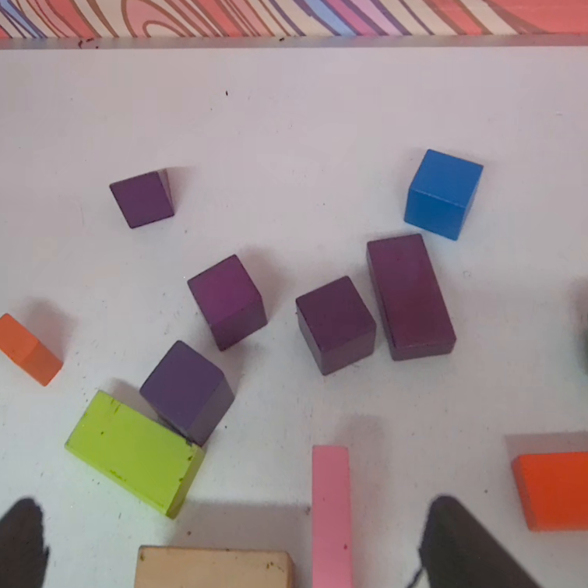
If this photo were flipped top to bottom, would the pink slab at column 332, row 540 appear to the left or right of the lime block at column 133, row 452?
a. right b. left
a
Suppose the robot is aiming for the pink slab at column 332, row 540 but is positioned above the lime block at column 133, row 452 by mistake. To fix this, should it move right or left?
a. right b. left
a
